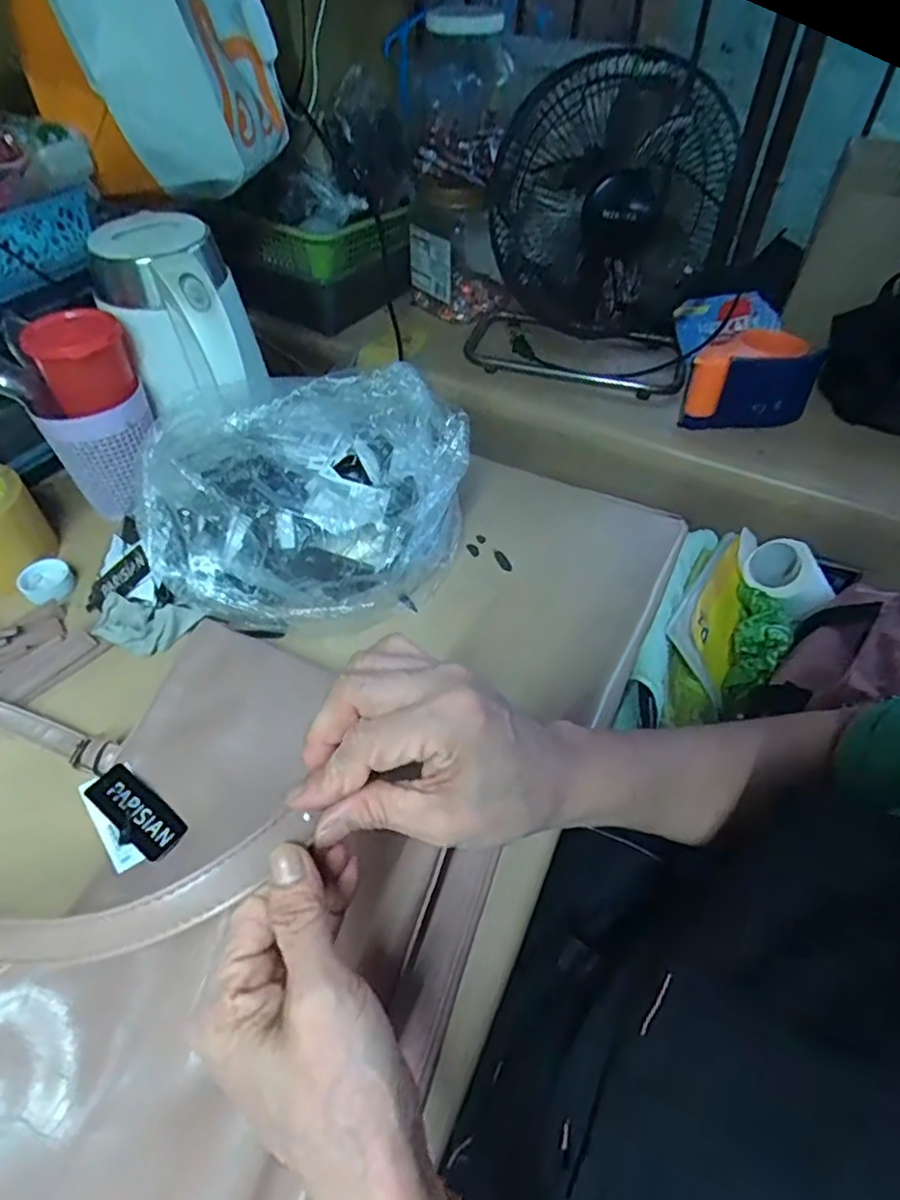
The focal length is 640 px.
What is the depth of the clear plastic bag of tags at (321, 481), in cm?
54.2
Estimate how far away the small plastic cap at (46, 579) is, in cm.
56.3
